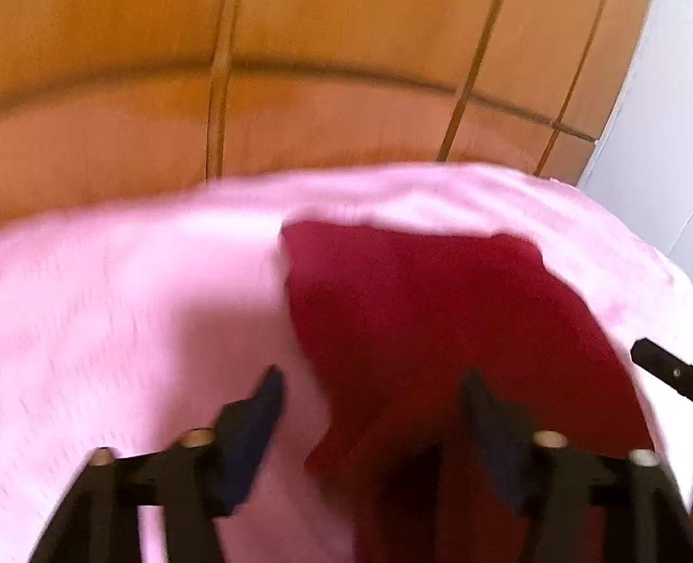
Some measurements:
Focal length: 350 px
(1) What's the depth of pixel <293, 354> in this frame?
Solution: 0.212 m
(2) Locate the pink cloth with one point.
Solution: <89, 314>
